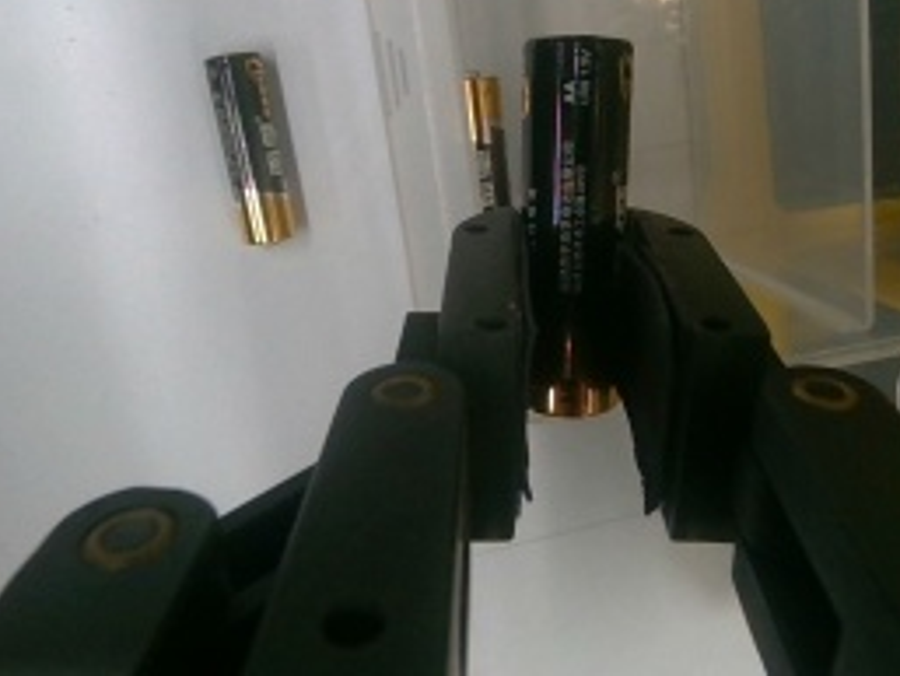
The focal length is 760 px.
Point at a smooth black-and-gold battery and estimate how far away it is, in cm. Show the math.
Position in the image: (250, 127)
Edge pixels: (233, 53), (277, 240)
Size in the image = √((277 - 233)² + (240 - 53)²) = 192 px
Real size ≈ 4.8 cm
Depth = focal length · real size / size in the image = 760 · 4.8 / 192 = 19.0 cm
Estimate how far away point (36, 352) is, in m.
0.206
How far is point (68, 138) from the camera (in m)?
0.197
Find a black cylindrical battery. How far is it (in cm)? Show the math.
Position in the image: (576, 120)
Edge pixels: (564, 415), (580, 37)
Size in the image = √((580 - 564)² + (415 - 37)²) = 378 px
Real size ≈ 5.0 cm
Depth = focal length · real size / size in the image = 760 · 5.0 / 378 = 10.1 cm
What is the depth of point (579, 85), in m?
0.098
